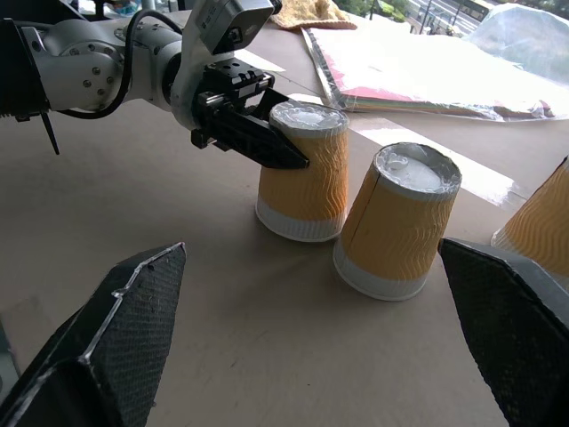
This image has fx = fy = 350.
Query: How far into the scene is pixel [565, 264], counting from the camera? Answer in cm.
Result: 24.0
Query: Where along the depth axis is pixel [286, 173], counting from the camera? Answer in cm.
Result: 24.0
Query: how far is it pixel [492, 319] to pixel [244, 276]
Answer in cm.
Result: 18.1
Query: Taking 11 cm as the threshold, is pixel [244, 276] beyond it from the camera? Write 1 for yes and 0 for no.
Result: 1
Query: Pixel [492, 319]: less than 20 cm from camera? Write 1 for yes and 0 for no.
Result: 1
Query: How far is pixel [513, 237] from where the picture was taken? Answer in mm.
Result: 269
